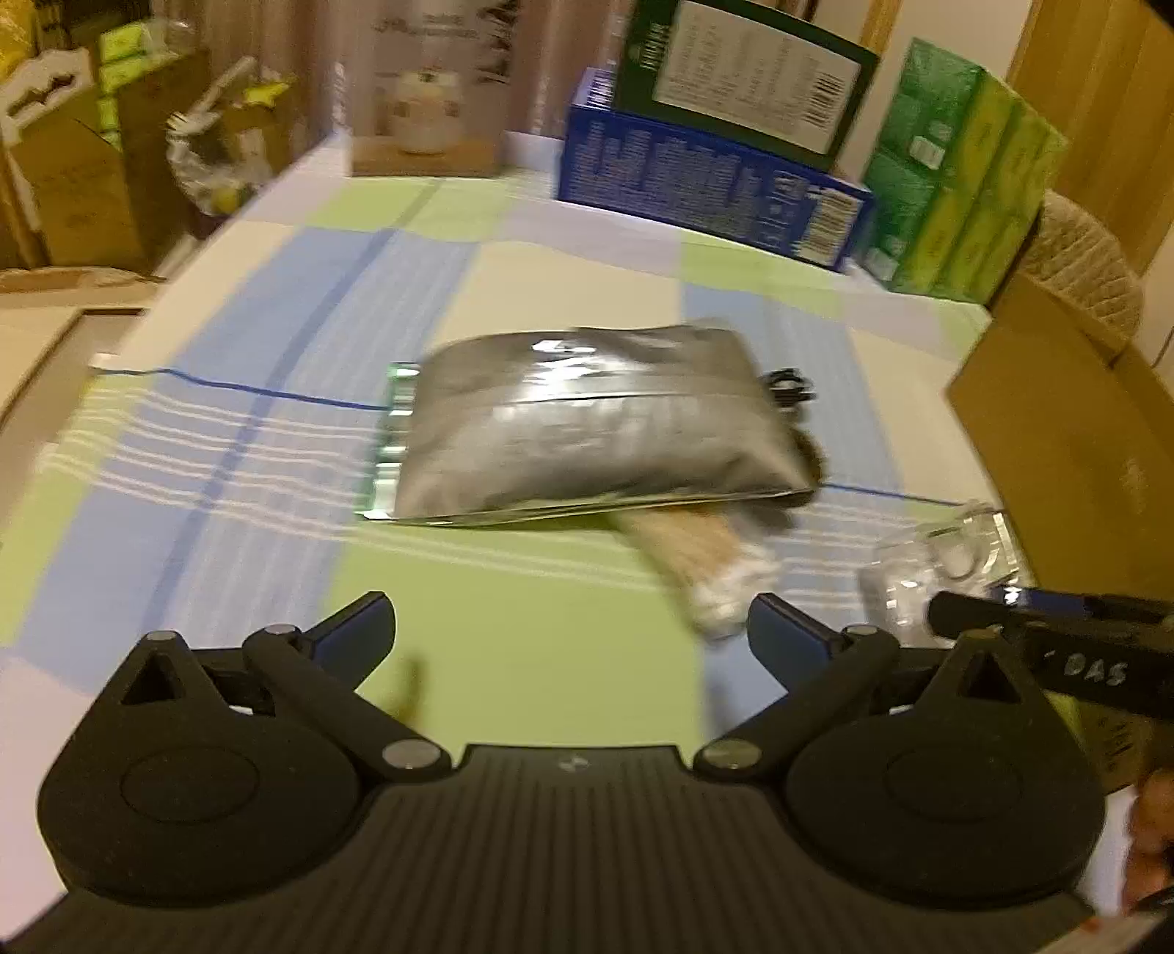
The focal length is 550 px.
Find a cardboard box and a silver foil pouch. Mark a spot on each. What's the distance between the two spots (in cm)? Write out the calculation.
Cardboard box: at (739, 71), depth ≈ 33.2 cm
Silver foil pouch: at (527, 425), depth ≈ 22.0 cm
Offset across the image ≈ 32.7 cm
Depth offset = 33.2 − 22.0 = 11.2 cm
Distance = √(offset across the image² + depth offset²) = √(32.7² + 11.2²) = 34.6 cm
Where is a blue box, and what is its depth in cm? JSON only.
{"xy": [642, 166], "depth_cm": 40.6}
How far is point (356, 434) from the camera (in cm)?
24.5
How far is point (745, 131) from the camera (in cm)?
37.3
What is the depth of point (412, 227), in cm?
36.8
